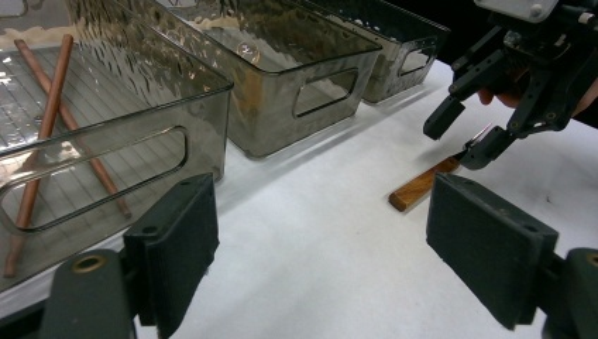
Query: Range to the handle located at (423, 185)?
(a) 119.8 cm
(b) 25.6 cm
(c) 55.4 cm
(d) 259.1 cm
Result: (b) 25.6 cm
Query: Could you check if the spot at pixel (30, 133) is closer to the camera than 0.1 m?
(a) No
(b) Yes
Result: (a) No
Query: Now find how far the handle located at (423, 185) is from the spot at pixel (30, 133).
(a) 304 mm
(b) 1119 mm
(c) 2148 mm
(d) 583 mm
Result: (a) 304 mm
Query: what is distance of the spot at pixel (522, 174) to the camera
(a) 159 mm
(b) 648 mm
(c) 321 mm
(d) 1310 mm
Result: (c) 321 mm
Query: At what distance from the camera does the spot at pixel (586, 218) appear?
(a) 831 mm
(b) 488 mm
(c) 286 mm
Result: (c) 286 mm
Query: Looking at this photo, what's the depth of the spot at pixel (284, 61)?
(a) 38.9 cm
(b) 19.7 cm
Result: (a) 38.9 cm
